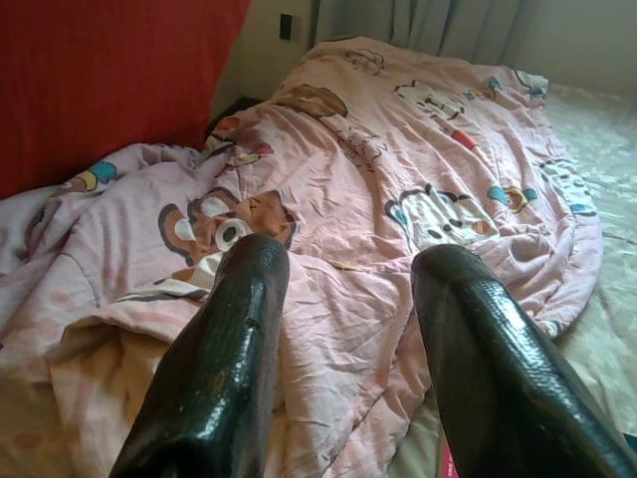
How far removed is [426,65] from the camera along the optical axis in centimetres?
117.6

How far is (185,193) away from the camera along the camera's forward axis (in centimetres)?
58.5

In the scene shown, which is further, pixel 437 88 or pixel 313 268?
pixel 437 88

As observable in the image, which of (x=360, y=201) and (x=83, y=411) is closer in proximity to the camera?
(x=83, y=411)

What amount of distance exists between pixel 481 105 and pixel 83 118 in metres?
0.92

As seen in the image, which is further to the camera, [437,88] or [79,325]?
[437,88]

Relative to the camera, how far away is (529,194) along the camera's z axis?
0.74 metres

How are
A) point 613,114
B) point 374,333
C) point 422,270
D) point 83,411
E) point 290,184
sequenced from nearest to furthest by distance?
point 422,270, point 83,411, point 374,333, point 290,184, point 613,114

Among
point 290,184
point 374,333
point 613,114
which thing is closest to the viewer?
point 374,333

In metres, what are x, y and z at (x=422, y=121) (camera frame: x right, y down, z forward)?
(0.224, -0.263, 0.887)

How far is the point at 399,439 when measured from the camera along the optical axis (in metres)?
0.38

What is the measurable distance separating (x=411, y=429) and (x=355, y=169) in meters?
0.45

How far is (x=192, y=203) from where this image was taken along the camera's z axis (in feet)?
1.88

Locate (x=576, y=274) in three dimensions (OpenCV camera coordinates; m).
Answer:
(0.377, 0.048, 0.591)

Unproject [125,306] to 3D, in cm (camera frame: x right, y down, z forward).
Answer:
(-15.7, 5.2, 32.5)

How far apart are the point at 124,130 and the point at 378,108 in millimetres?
568

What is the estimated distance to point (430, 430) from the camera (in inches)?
15.73

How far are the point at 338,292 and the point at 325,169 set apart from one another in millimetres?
313

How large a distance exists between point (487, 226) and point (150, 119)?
1.758ft

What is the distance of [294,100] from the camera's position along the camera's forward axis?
90.1cm

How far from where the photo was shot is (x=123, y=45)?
0.45m

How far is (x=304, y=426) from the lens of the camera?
0.34 metres

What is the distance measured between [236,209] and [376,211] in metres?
0.21
